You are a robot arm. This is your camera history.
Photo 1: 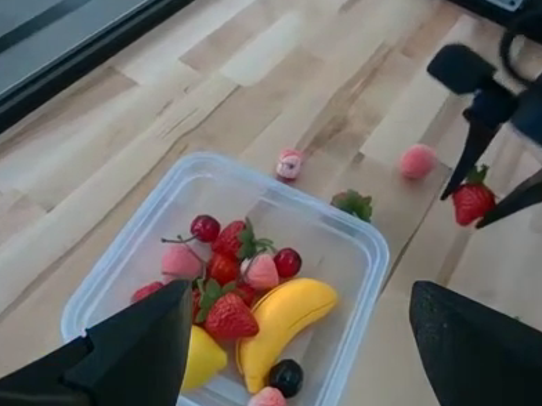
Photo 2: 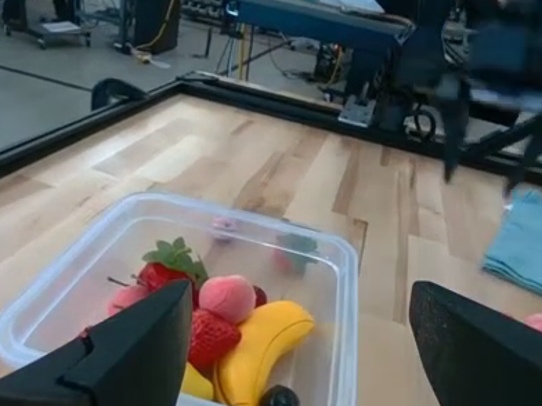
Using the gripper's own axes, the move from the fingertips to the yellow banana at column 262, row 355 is 0.4in left, 4.9in down and 5.7in forward.
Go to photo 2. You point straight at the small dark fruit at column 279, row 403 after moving 0.0in left and 5.4in down.
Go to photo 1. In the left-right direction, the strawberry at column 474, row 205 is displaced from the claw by 6.4in right.
